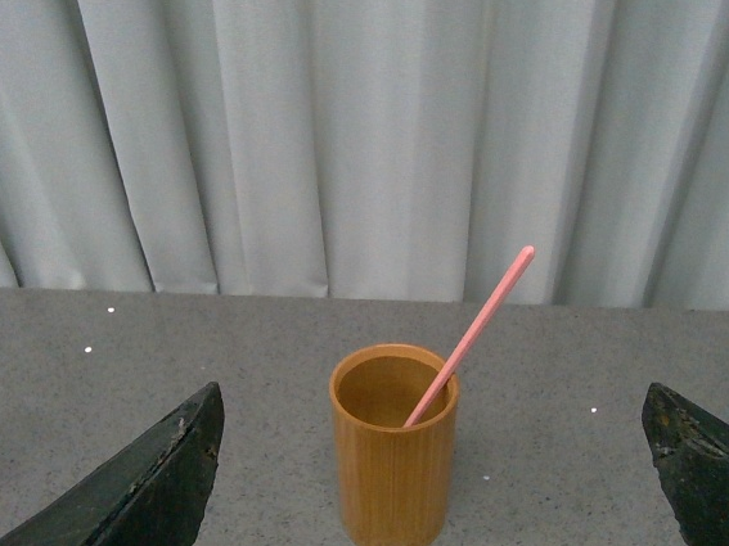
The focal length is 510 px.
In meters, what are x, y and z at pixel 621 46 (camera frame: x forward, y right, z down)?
(0.522, 0.267, -0.235)

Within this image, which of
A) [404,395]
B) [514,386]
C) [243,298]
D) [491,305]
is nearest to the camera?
[491,305]

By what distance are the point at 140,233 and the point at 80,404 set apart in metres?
0.208

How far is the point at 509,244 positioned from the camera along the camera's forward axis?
2.036ft

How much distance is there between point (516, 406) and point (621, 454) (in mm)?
97

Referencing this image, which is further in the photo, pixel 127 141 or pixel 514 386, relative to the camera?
pixel 127 141

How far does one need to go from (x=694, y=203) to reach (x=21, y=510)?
0.746 meters

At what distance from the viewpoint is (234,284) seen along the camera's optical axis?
2.165 ft

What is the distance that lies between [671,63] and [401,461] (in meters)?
0.481

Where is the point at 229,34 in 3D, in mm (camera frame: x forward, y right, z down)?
(485, -126, -224)

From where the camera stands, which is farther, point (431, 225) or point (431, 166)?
point (431, 225)

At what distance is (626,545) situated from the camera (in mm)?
358

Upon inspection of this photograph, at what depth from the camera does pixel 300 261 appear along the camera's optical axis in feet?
2.044

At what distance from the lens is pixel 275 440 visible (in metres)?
0.450

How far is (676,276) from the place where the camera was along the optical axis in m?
0.651

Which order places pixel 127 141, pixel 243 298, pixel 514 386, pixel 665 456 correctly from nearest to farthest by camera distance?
pixel 665 456 < pixel 514 386 < pixel 127 141 < pixel 243 298

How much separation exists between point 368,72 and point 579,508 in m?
0.442

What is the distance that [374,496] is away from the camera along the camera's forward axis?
12.74 inches

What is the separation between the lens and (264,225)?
0.595 meters

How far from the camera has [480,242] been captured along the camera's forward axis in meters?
0.630

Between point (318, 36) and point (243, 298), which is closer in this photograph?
point (318, 36)

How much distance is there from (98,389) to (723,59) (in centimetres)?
71.3

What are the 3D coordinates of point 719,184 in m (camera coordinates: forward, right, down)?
(0.578, 0.412, -0.103)
